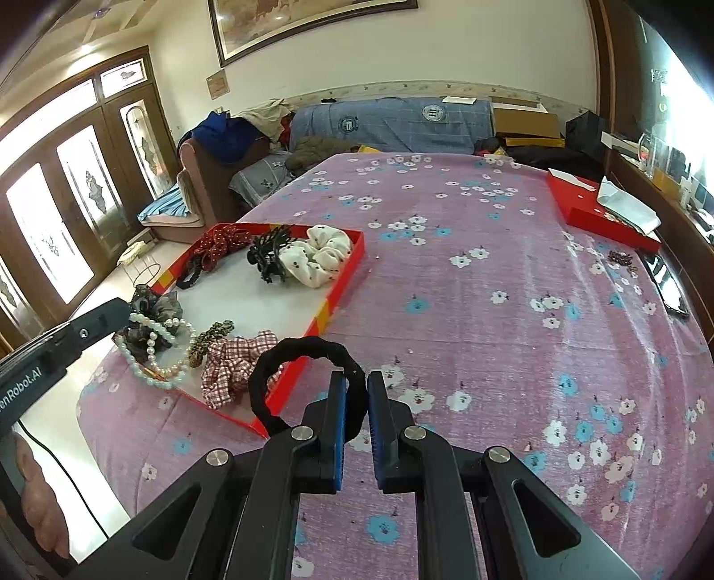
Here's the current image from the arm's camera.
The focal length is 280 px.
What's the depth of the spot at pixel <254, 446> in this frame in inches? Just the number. 7.6
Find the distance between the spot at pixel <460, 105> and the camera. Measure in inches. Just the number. 46.8
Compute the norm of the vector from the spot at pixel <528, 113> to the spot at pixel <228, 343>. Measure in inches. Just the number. 56.3
